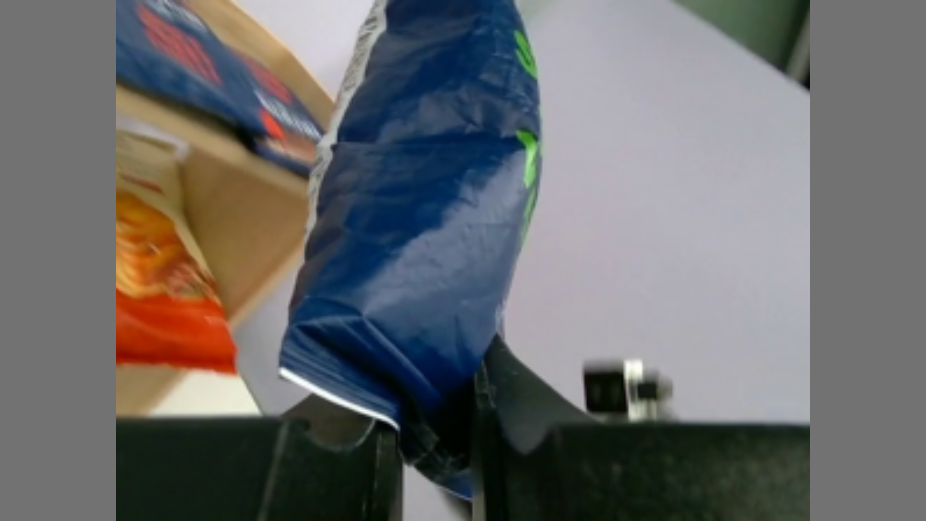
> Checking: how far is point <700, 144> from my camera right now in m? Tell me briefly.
Measured from the camera, point <700, 144> is 0.808 m away.
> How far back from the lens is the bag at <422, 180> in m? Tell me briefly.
The bag at <422, 180> appears at a camera distance of 0.095 m.
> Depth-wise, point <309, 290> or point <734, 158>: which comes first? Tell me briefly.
Between point <309, 290> and point <734, 158>, the one closer to the camera is point <309, 290>.
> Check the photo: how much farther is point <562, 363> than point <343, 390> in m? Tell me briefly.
How much farther point <562, 363> is than point <343, 390> from the camera: 0.730 m.
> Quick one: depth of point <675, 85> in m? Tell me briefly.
Point <675, 85> has a depth from the camera of 0.839 m.
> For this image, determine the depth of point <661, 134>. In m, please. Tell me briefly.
The z-distance from the camera to point <661, 134> is 0.831 m.
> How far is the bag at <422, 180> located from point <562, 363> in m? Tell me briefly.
Taking depth into account, the bag at <422, 180> and point <562, 363> are 0.756 m apart.
